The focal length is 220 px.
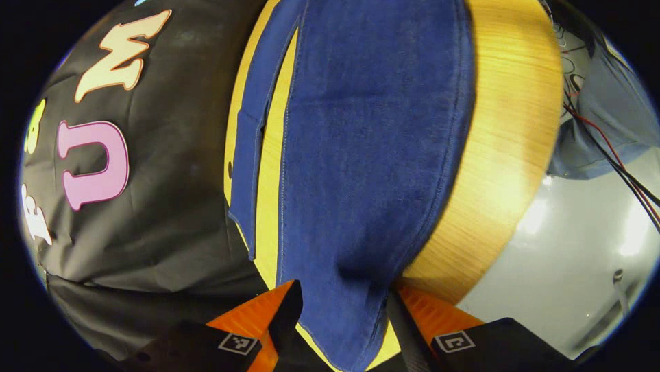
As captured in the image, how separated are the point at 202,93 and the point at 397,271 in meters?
0.759

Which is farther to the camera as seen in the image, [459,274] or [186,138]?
[186,138]

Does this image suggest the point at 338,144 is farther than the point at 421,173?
Yes

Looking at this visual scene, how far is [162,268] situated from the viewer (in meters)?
0.589

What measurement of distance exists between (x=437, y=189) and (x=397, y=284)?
0.274 ft

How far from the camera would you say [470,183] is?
96 mm

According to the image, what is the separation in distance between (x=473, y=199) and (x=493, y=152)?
0.029 m

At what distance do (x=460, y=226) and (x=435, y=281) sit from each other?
0.044 meters

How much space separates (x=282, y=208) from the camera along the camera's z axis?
0.279 m

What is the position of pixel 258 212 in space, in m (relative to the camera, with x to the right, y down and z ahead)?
(-0.129, 0.053, 0.378)

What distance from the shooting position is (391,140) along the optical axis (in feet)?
0.442

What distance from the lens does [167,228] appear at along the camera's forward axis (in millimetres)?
612

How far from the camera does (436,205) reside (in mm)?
110

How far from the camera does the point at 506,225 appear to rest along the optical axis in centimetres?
8.0

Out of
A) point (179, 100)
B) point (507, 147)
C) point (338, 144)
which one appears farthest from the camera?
point (179, 100)

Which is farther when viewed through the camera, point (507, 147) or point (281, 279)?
point (281, 279)

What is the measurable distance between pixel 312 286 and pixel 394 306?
14.2 centimetres

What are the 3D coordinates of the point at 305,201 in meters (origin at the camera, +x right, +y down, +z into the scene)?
(-0.026, 0.018, 0.228)

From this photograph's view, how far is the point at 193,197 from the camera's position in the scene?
663 millimetres

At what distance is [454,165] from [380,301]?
0.126 metres

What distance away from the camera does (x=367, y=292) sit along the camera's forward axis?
15.6cm

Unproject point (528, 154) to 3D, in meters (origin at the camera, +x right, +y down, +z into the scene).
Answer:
(0.090, -0.018, 0.069)

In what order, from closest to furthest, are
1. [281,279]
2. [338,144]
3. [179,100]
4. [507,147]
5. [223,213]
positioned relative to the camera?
[507,147] → [338,144] → [281,279] → [179,100] → [223,213]
